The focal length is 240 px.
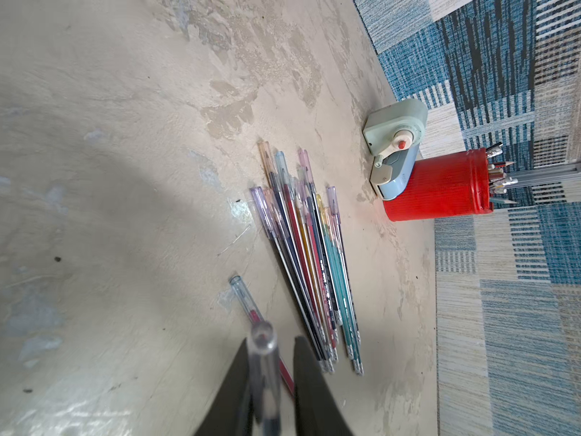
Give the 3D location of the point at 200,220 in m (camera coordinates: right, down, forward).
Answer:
(-0.066, 0.002, 0.173)

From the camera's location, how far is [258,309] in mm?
207

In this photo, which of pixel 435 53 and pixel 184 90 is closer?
pixel 184 90

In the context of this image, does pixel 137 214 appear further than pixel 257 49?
No

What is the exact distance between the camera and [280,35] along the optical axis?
0.270m

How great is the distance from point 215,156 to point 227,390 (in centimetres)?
15.7

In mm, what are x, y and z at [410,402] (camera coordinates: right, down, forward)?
(222, 321, 475)

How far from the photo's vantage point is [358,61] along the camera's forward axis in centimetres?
43.9

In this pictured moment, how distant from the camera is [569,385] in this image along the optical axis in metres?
0.583

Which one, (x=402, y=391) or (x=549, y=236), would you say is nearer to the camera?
(x=402, y=391)

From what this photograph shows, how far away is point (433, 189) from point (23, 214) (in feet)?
1.547

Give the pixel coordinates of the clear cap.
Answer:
(260, 351)

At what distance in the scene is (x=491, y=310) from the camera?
2.309 ft

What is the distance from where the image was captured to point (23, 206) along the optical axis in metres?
0.106

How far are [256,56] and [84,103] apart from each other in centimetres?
16.3

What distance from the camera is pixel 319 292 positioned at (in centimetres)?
27.0

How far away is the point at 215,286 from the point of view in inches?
7.02

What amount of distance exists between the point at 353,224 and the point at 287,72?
0.208 metres
